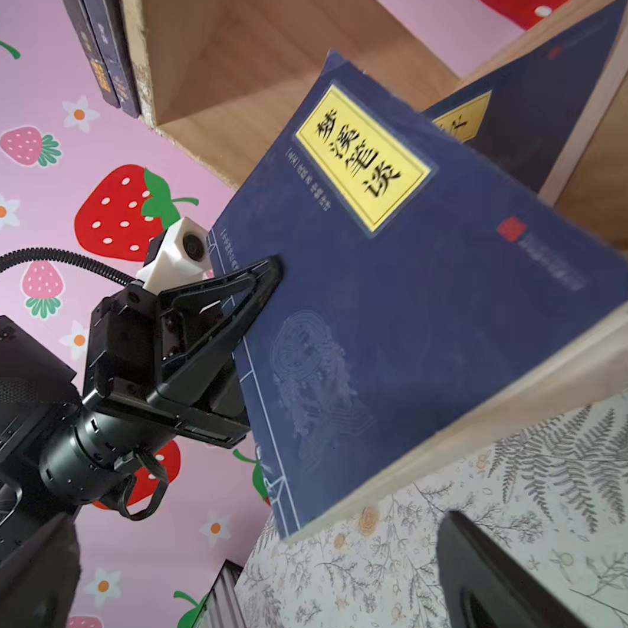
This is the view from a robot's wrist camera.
[request] In a vertically flipped version of this photo, is the navy book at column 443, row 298 on the left or right?
[reply] Right
[request] If you had to nudge the navy book into the gripper's reach, which direction, left or right, in the camera frame would you nudge it?
[reply] Left
